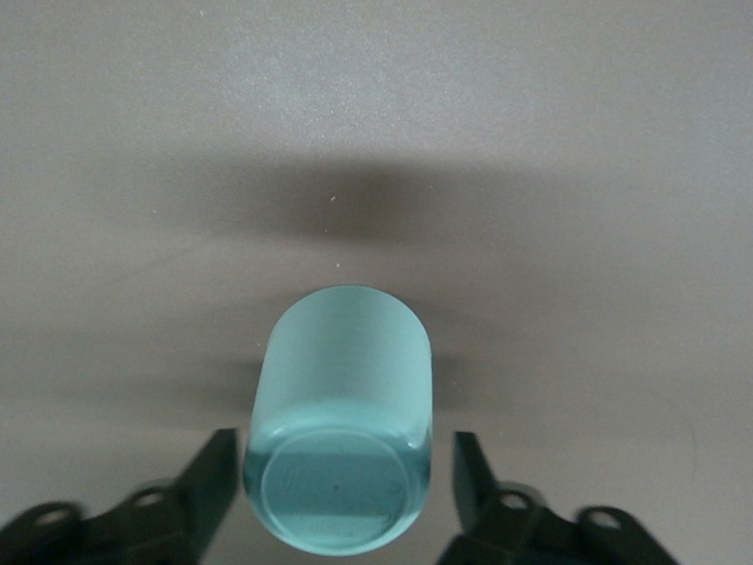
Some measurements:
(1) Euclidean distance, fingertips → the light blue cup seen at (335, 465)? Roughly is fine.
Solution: Estimated at 3 cm.
